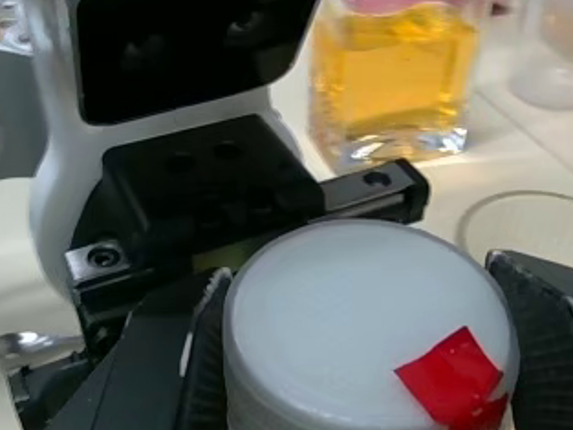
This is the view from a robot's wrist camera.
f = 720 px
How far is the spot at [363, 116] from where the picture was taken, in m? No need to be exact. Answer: 0.43 meters
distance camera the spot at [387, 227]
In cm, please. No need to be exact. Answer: 10 centimeters
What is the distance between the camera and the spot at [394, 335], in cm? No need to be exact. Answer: 8 centimeters
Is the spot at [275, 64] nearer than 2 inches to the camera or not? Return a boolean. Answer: false
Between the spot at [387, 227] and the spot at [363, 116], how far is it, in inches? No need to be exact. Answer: 13 inches
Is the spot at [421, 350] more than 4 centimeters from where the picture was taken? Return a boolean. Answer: true
